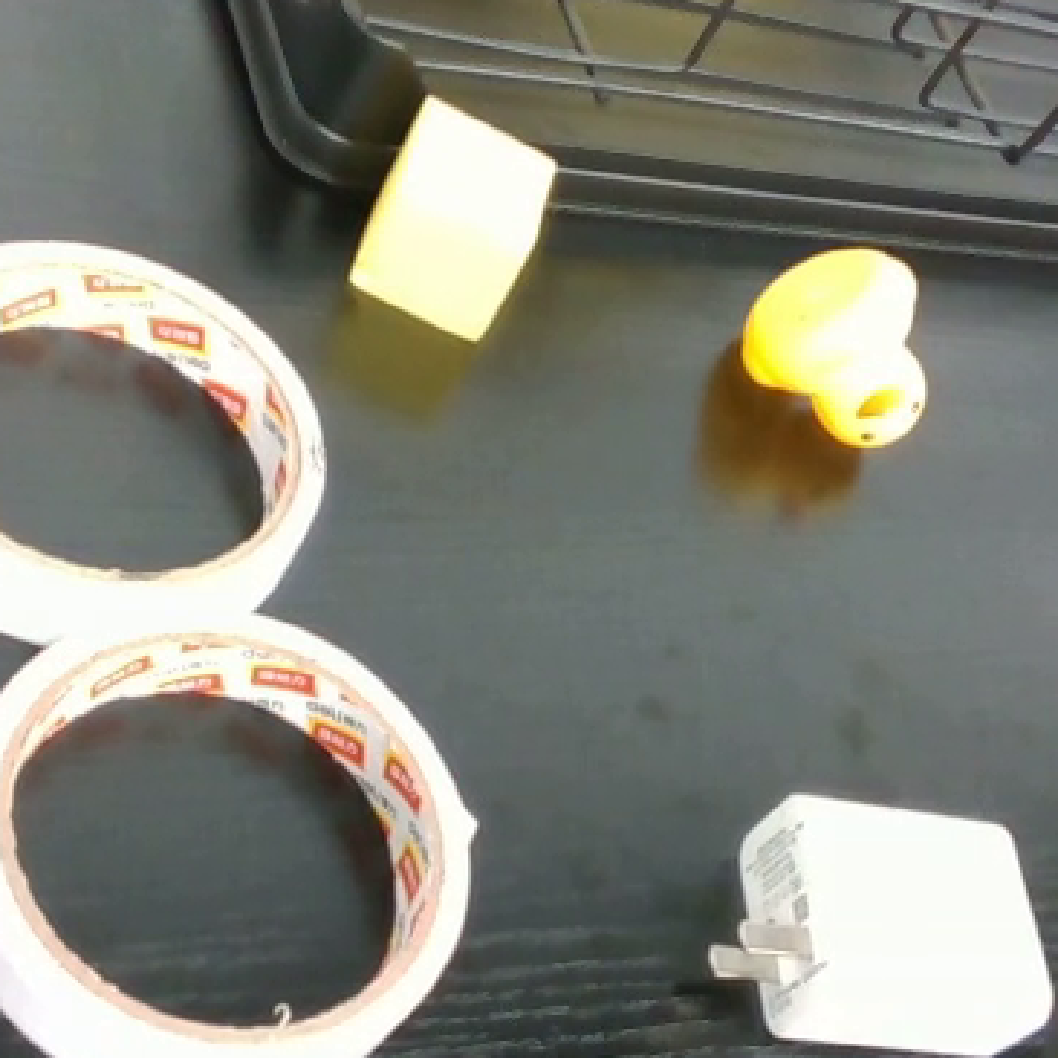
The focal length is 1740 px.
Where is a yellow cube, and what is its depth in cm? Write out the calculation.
Location: (449, 235)
Edges: (411, 314), (498, 132)
Size in the image = sqrt((498 - 411)^2 + (314 - 132)^2) = 202 px
Actual size: about 5.1 cm
Depth = focal length * actual size / size in the image = 1740 * 5.1 / 202 = 43.9 cm
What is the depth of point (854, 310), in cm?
46.8
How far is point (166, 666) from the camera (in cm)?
35.0
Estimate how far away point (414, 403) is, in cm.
43.8
